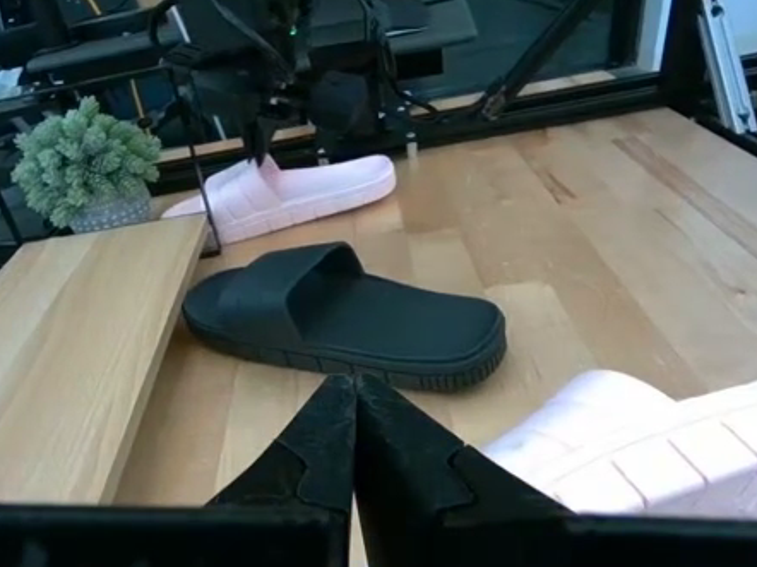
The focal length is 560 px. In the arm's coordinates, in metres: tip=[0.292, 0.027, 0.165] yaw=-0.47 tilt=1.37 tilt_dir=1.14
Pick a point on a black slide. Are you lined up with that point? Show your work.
Black slide: pixel (293, 310)
Going straight down, the gripper lands: below the picture
Offset right in the picture ≈ -0.039 m
Offset up in the picture ≈ 0.227 m
Picture right, in the arm's axes = (cos(yaw), sin(yaw)) = (cos(-0.47), sin(-0.47)) = (0.892, -0.453)
Picture up, in the arm's axes = (-sin(yaw), cos(yaw)) = (0.453, 0.892)
Move = offset right × picture right + offset up × picture up = -0.039 × (0.892, -0.453) + 0.227 × (0.453, 0.892) = (0.068, 0.220) m
New position = tip + move = (0.292, 0.027) + (0.068, 0.220) = (0.360, 0.247) m
Length of the move = √(0.068² + 0.220²) = 0.230 m
Lined up (within 0.02 m)? 0.230 ≥ 0.02, so no
